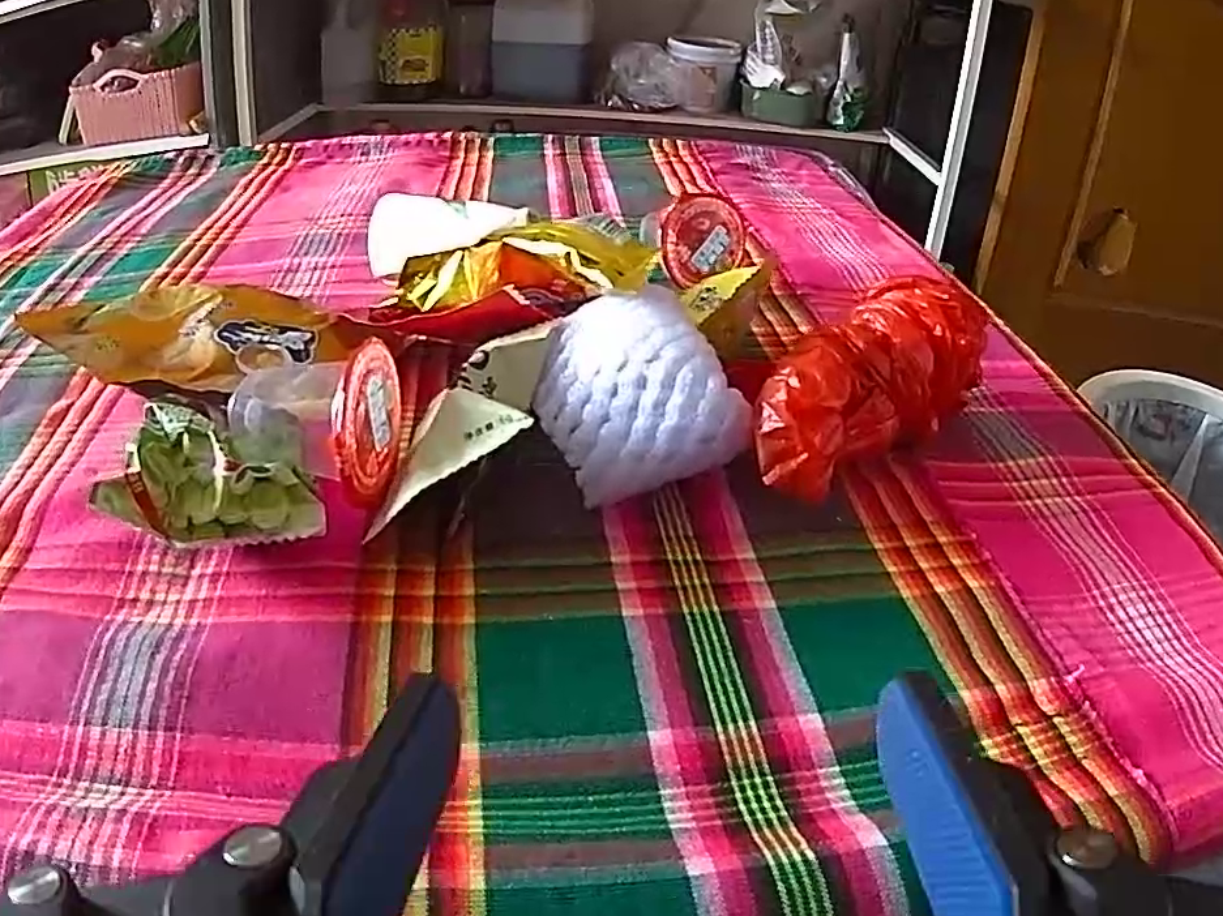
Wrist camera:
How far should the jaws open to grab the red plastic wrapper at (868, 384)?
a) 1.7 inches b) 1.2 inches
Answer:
a
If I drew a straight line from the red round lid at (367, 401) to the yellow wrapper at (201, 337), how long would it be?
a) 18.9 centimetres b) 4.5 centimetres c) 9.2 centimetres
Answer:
c
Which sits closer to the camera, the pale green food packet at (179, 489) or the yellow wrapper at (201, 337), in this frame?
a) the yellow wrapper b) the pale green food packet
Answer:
b
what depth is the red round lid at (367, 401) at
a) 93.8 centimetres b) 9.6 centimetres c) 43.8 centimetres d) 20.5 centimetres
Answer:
d
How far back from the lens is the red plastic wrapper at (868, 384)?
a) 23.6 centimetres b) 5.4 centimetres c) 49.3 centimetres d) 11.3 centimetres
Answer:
a
